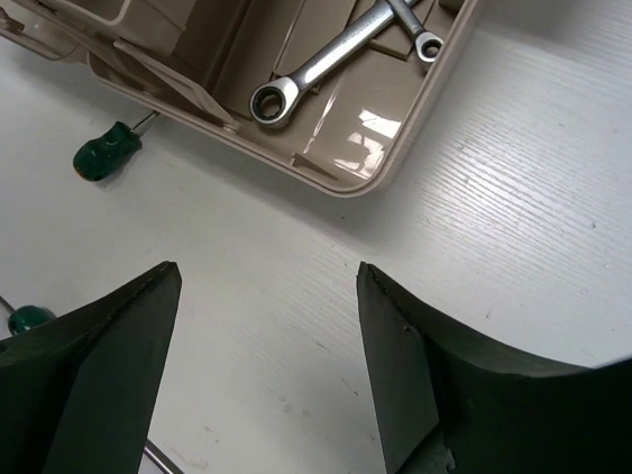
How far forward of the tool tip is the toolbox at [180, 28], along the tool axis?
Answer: about 15.6 centimetres
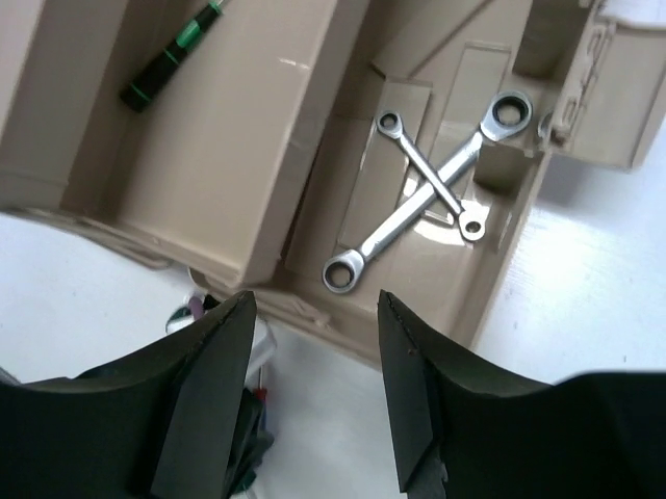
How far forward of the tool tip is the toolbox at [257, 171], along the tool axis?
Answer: about 13.5 centimetres
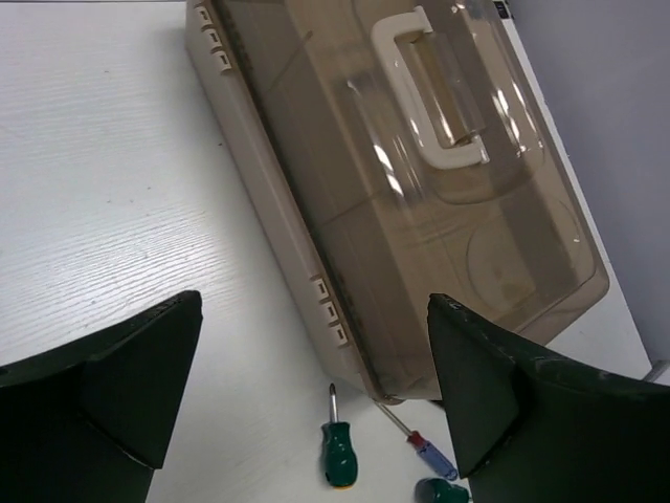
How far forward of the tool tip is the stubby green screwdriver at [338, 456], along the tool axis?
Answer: about 1.9 centimetres
